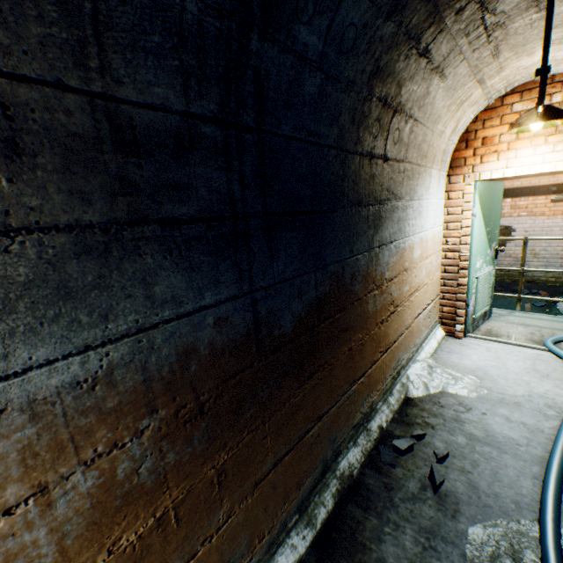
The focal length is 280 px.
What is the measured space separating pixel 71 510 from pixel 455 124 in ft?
13.6

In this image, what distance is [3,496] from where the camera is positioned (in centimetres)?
68

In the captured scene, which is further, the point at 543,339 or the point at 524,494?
the point at 543,339

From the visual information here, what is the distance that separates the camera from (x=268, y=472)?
57.2 inches

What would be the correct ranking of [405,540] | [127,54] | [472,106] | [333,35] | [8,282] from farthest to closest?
[472,106] > [405,540] > [333,35] > [127,54] > [8,282]

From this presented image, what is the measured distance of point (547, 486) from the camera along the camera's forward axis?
180cm

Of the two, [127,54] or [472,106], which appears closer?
[127,54]

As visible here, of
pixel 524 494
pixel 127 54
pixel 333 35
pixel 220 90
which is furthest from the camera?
pixel 524 494

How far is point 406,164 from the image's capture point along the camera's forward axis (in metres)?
2.52

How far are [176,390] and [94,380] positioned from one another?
278mm

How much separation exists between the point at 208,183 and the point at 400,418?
104 inches

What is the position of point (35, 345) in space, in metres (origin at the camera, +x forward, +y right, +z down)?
(0.71, -0.62, 0.16)

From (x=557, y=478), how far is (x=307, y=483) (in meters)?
1.64

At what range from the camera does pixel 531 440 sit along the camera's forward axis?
2.25 metres

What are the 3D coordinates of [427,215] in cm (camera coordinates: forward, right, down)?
(320, 166, -76)

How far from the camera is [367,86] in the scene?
1.65m

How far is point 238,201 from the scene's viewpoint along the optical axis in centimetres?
115

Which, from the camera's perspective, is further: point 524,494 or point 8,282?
point 524,494

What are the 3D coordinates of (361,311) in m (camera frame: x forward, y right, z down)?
(2.12, 0.60, 0.23)

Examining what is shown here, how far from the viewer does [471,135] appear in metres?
3.39

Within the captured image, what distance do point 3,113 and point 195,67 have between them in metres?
0.55

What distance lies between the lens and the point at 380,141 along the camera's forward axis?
6.62 ft

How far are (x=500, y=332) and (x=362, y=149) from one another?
379cm
